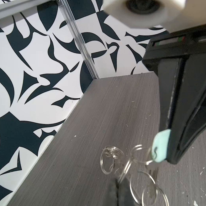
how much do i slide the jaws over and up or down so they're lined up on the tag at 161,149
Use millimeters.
right 35 / up 16

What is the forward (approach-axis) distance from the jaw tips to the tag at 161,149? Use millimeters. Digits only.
18

